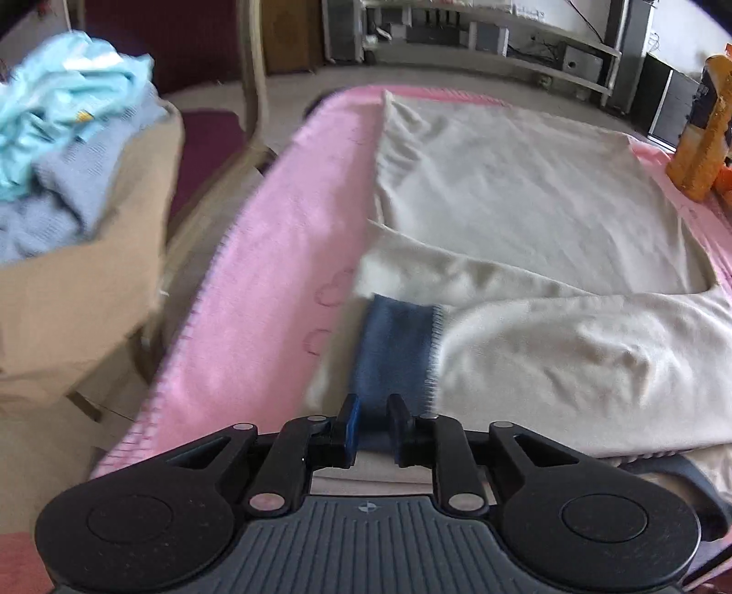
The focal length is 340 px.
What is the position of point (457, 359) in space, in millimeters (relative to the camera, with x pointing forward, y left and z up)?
(187, -50, -21)

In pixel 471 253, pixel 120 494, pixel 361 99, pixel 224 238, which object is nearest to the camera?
pixel 120 494

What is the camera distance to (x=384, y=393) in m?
0.170

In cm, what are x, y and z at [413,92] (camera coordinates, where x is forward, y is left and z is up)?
(42.6, -6.6, 34.6)

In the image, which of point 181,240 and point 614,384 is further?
point 181,240

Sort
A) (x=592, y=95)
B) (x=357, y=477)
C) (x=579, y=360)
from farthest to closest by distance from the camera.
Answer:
(x=592, y=95)
(x=579, y=360)
(x=357, y=477)

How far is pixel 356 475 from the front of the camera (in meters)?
0.154

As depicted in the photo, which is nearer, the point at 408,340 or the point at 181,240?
the point at 408,340

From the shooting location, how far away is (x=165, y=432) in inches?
6.70

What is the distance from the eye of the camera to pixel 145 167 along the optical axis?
0.686ft

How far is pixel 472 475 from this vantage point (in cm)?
6.8

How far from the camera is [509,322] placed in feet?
0.656

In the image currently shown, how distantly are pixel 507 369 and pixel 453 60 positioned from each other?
2343 mm

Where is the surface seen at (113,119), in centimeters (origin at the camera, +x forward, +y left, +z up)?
(19.6, 22.6, 18.0)

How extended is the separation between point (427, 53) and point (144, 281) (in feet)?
7.649

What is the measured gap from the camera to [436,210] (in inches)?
10.49

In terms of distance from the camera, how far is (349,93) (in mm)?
441

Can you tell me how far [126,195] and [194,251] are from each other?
84 mm

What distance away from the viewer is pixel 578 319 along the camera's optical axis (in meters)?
0.198

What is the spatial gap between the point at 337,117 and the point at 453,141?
0.161 m

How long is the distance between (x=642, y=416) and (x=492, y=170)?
270 millimetres

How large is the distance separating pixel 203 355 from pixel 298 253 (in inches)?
4.00

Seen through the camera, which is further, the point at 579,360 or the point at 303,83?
the point at 303,83
